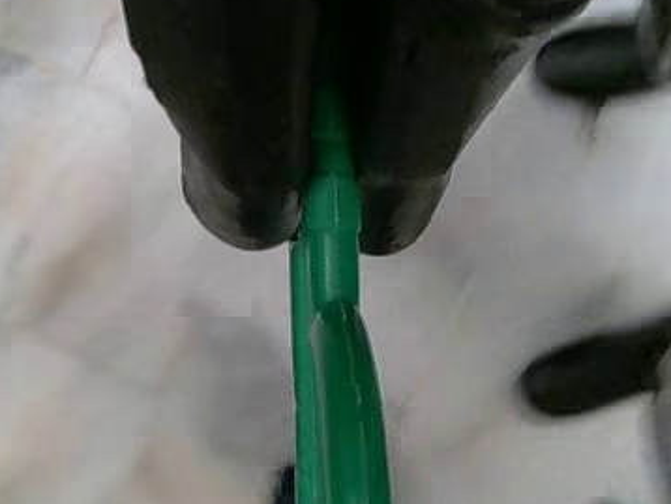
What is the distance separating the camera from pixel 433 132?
72 millimetres

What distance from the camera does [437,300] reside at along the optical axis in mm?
721

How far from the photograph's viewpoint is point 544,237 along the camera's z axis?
0.707 meters

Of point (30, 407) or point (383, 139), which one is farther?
point (30, 407)

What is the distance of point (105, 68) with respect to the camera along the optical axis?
28.83 inches

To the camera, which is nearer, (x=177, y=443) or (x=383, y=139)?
(x=383, y=139)

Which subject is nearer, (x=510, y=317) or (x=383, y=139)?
(x=383, y=139)

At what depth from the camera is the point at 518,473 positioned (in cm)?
73.5

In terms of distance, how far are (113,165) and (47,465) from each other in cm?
34.5

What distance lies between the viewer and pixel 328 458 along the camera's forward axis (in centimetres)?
6.9

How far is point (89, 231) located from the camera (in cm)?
75.1

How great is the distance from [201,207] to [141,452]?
75.0 cm

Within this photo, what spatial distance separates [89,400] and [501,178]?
1.565ft

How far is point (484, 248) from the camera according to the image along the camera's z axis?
2.332 feet

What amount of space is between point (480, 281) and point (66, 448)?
47.6 centimetres

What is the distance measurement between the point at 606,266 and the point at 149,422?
0.476m

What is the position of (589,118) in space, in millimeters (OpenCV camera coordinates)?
(221, -116, 692)

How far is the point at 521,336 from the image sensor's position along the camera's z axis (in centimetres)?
72.0

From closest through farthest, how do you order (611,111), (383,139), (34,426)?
(383,139)
(611,111)
(34,426)

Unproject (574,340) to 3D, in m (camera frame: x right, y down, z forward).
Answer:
(0.220, 0.083, 0.718)

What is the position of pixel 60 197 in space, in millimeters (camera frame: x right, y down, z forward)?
(-283, -56, 750)

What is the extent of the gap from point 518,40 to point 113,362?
0.756 meters

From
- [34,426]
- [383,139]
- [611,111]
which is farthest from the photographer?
[34,426]
